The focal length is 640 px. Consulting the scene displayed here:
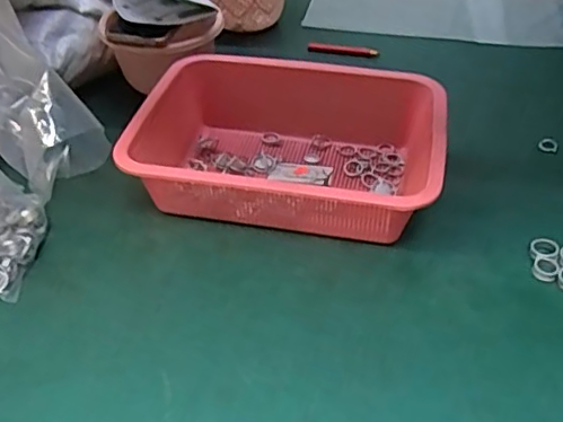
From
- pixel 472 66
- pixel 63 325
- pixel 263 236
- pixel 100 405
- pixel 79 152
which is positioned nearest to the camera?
pixel 100 405

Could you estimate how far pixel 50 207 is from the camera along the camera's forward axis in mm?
643

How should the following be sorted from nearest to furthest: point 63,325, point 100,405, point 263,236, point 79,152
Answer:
point 100,405
point 63,325
point 263,236
point 79,152

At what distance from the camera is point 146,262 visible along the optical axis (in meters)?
0.590

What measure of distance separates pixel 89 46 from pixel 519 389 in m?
0.621

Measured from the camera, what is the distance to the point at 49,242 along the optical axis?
610 millimetres

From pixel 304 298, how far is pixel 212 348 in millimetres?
91

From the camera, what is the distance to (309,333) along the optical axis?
526 mm

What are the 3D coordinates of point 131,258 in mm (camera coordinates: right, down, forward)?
(-140, 45, 593)

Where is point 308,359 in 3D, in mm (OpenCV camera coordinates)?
(22, 118, 507)

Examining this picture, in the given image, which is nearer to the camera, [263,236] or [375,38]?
[263,236]

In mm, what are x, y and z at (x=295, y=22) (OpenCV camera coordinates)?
(21, -291, 978)

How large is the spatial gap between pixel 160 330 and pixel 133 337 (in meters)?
0.023

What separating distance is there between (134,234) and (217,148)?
150 millimetres

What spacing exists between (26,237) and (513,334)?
435mm

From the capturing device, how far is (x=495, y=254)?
59.7 centimetres

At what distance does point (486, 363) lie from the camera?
50.0 cm

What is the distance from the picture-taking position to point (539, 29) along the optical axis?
94.8 centimetres

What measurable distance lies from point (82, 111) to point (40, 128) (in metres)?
0.040

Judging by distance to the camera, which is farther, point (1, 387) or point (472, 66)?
point (472, 66)

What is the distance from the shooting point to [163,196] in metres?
0.640

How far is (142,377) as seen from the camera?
50.0cm

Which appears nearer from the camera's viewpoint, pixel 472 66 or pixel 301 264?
pixel 301 264
